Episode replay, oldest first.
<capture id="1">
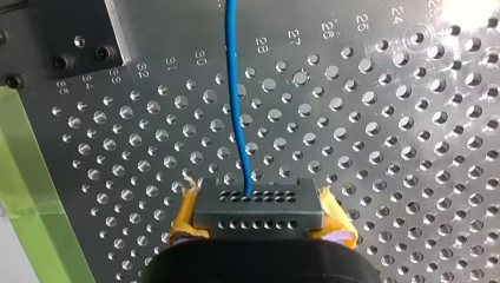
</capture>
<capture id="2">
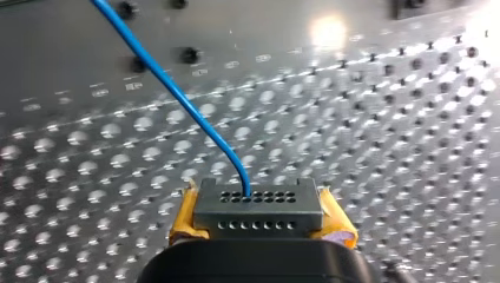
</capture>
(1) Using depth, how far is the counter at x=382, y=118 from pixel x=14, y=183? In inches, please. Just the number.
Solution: 9.5
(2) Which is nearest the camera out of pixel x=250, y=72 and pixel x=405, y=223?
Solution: pixel x=250, y=72
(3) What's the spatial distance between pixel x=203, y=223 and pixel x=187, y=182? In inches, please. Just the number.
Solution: 5.1
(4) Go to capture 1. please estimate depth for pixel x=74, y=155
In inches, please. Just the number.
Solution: 10.2
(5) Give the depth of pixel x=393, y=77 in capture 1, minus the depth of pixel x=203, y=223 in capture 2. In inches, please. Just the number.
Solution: 4.2
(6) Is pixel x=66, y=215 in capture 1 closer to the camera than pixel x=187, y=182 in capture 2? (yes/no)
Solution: No.
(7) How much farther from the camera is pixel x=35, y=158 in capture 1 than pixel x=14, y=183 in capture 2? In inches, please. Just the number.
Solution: 1.7
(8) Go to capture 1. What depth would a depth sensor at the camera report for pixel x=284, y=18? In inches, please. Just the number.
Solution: 8.4
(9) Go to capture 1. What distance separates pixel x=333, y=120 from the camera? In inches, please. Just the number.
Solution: 9.0
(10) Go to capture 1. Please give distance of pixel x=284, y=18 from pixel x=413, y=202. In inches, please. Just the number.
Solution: 5.9
